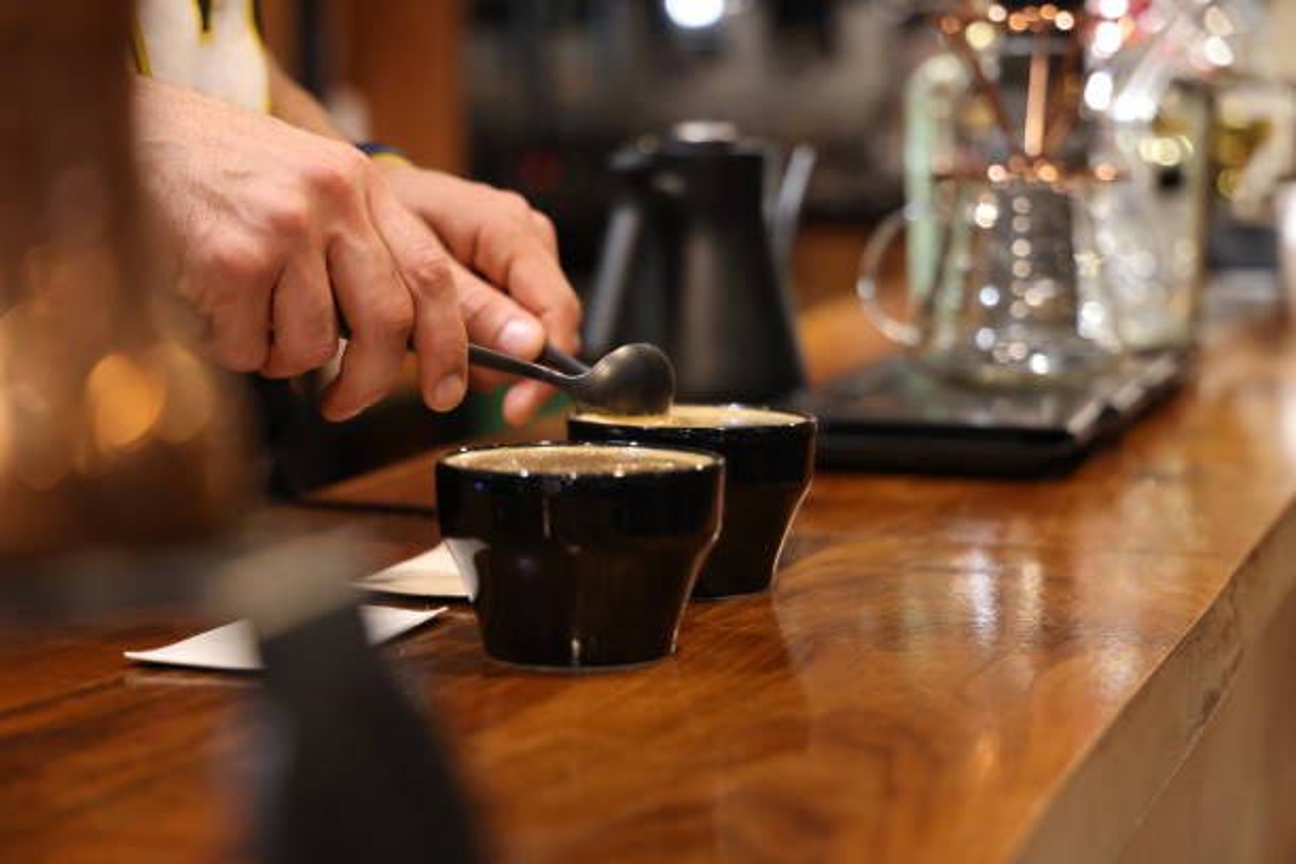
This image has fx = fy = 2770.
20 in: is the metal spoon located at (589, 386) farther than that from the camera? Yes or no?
Yes.
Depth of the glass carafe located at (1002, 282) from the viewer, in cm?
145.8 cm.
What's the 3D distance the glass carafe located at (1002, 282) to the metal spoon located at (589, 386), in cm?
47.0 cm.
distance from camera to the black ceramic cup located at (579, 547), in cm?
88.5 cm.
